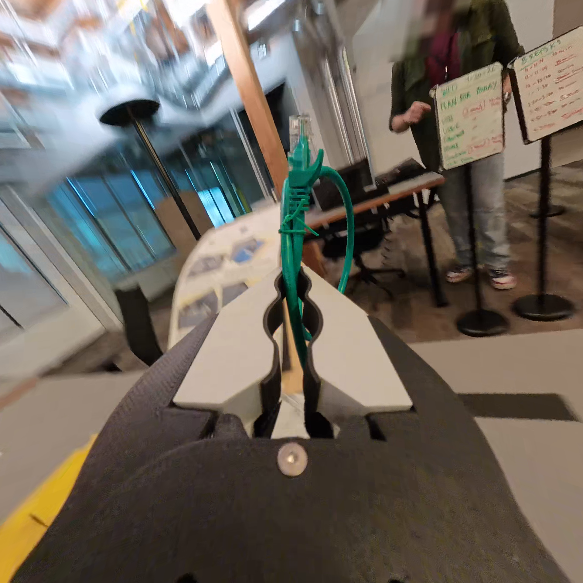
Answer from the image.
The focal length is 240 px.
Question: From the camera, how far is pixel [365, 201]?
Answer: Roughly 1.51 m

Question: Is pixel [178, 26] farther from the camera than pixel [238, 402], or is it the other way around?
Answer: Pixel [178, 26]

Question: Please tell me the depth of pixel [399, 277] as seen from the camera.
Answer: Roughly 2.32 m

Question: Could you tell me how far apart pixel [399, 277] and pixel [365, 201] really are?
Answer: Roughly 1.07 m

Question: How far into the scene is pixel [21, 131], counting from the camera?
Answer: Roughly 2.96 m

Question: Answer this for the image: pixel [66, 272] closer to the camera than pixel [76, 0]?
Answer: No

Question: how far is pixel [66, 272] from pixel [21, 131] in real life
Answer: Roughly 2.29 m

